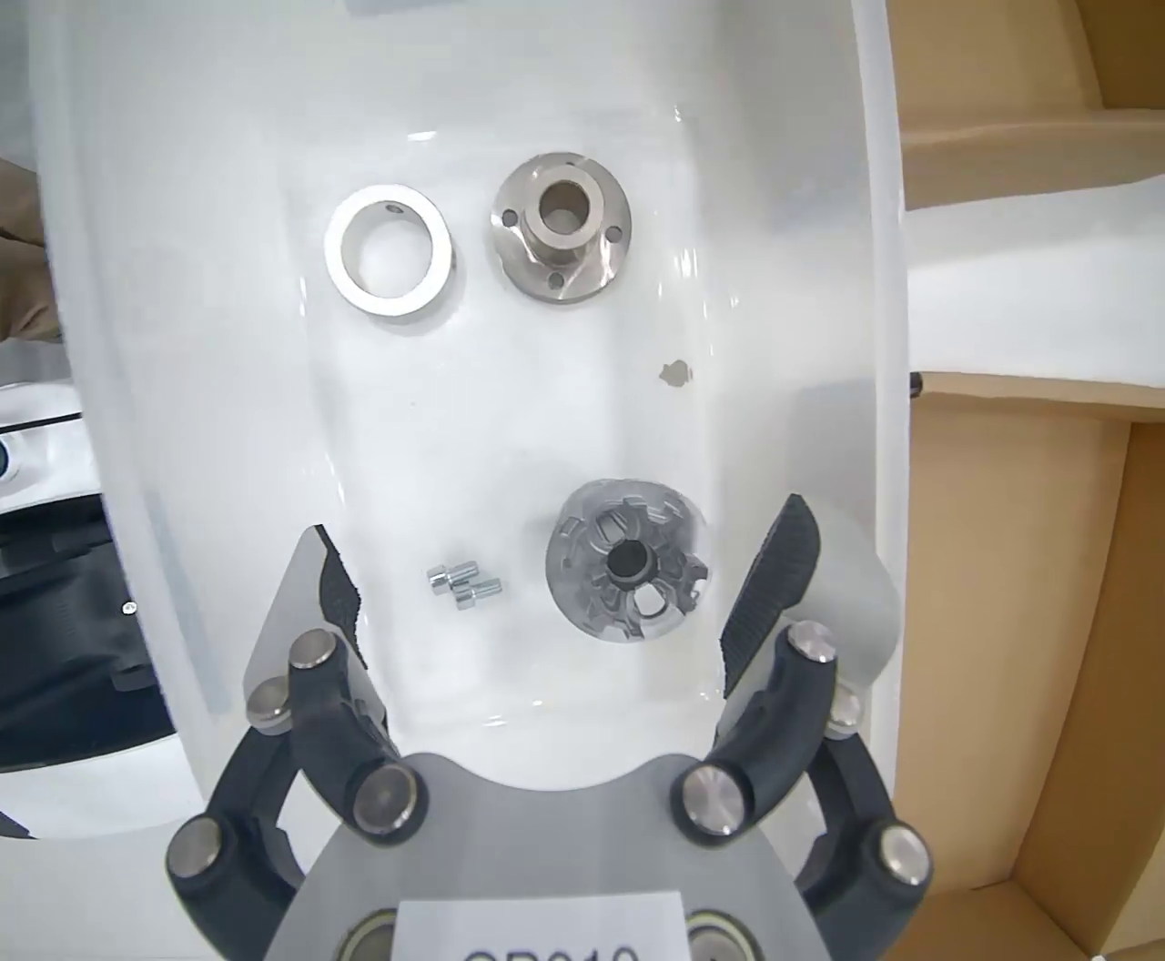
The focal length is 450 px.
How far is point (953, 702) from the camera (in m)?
0.238
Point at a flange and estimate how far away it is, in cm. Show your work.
Pixel: (560, 218)
Endpoints: (534, 158), (590, 295)
Apparent span = sqrt((590 - 534)**2 + (295 - 158)**2) = 148 px
True span ~ 6.1 cm
Depth = focal length * true span / apparent span = 450 * 6.1 / 148 = 18.5 cm
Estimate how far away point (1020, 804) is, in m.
0.246
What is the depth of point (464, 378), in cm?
20.2
